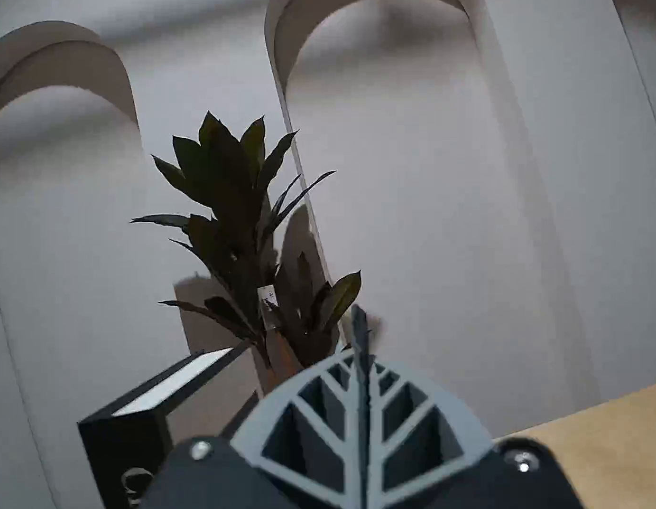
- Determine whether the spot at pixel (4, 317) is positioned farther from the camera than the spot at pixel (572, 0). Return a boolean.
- True
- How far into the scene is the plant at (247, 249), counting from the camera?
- Approximately 136 cm.
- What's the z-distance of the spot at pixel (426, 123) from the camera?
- Approximately 170 cm.
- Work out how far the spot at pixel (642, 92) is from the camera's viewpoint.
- Approximately 147 cm.
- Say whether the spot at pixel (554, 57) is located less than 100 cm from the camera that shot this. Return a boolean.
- False
